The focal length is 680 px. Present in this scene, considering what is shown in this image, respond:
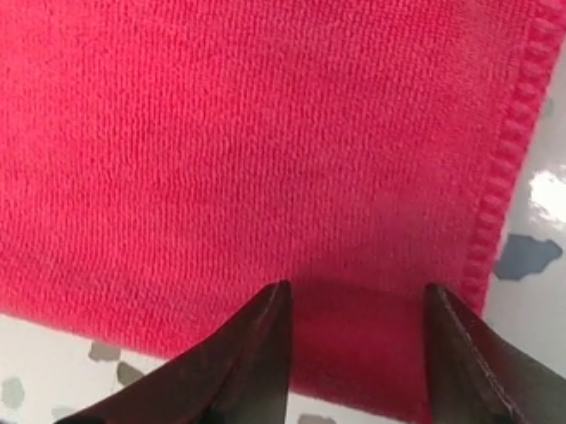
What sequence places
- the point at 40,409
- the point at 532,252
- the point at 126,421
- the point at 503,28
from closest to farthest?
1. the point at 126,421
2. the point at 503,28
3. the point at 532,252
4. the point at 40,409

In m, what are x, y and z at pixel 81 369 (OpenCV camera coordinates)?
(-0.055, 0.044, 0.195)

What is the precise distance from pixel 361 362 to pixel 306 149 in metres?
0.052

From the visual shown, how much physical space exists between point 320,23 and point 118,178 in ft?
0.192

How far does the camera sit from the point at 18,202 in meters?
0.168

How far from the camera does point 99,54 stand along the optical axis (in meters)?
0.153

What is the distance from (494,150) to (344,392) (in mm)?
67

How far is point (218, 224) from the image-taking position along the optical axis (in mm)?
158

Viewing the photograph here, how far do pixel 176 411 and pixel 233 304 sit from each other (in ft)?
0.268

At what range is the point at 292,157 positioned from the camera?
0.149 m

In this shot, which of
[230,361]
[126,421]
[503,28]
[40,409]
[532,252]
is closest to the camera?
[126,421]

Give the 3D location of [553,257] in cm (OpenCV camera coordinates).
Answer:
(6.3, 1.1, 15.1)

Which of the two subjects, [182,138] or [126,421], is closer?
[126,421]

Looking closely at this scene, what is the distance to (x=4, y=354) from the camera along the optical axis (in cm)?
19.9

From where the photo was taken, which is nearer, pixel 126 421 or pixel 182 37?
pixel 126 421

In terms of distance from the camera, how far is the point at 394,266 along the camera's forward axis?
0.151 metres

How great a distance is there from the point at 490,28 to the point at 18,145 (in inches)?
4.29

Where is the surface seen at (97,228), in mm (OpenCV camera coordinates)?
(-43, 4, 166)

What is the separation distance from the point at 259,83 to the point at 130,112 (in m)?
0.031

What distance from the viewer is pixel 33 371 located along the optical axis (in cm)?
19.9

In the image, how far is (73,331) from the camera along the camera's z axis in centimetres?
17.7

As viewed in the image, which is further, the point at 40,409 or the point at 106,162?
the point at 40,409

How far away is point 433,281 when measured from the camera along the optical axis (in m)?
0.149
